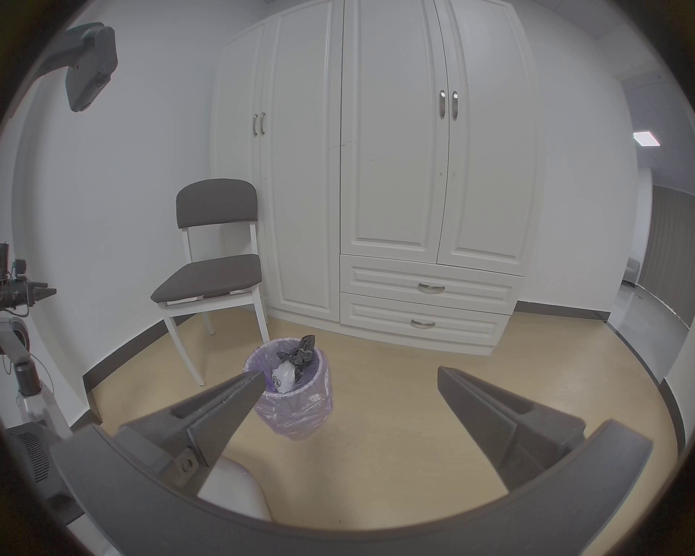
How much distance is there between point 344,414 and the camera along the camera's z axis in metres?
0.57

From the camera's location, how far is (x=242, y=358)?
30.94 inches

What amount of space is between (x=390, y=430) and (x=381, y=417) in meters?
0.06

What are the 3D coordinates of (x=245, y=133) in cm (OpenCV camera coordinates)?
(-49.6, -70.7, 70.7)

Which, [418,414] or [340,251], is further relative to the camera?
[340,251]

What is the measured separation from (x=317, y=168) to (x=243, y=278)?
51.6cm

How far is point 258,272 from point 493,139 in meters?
0.96

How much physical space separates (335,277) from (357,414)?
56.8 centimetres

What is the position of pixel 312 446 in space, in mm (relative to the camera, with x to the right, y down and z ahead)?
(-108, 524, 460)

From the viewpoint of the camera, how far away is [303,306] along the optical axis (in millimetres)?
988

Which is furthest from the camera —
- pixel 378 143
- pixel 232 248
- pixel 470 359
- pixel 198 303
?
pixel 232 248

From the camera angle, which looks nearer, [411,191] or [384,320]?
[411,191]

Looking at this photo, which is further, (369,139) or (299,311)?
(299,311)

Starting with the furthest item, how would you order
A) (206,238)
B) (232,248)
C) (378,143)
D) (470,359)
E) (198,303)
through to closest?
(206,238), (232,248), (470,359), (378,143), (198,303)

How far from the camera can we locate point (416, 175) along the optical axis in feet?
1.98

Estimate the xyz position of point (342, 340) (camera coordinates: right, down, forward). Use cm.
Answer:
(-2.3, 32.4, 95.1)

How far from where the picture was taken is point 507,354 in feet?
2.54

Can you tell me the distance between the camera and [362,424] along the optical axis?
53.7 centimetres

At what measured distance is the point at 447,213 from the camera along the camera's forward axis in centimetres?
61.8

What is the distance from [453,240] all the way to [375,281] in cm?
35.7

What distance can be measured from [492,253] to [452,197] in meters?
0.27

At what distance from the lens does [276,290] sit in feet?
3.30

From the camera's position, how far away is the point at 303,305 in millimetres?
986
